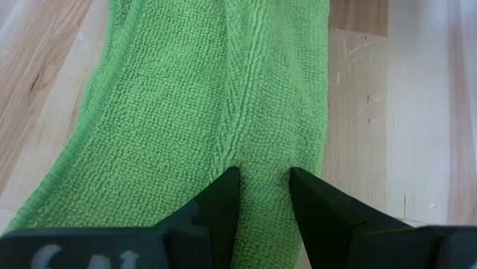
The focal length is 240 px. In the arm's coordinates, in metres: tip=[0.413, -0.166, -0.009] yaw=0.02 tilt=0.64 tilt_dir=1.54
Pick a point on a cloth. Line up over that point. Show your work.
Cloth: at (259, 166)
Where the gripper would land: (262, 179)
Gap right in the picture ≈ -0.001 m
Gap up in the picture ≈ 0.006 m
Picture right, in the arm's axes = (cos(yaw), sin(yaw)) = (cos(0.02), sin(0.02)) = (1.000, 0.020)
Picture up, in the arm's axes = (-sin(yaw), cos(yaw)) = (-0.020, 1.000)
Move = gap right × picture right + gap up × picture up = -0.001 × (1.000, 0.020) + 0.006 × (-0.020, 1.000) = (-0.001, 0.006) m
Target = tip + move = (0.413, -0.166) + (-0.001, 0.006) = (0.412, -0.160) m
Distance to move = √((-0.001)² + 0.006²) = 0.006 m
Lined up before moving (within 0.02 m)? 0.006 < 0.02, so yes
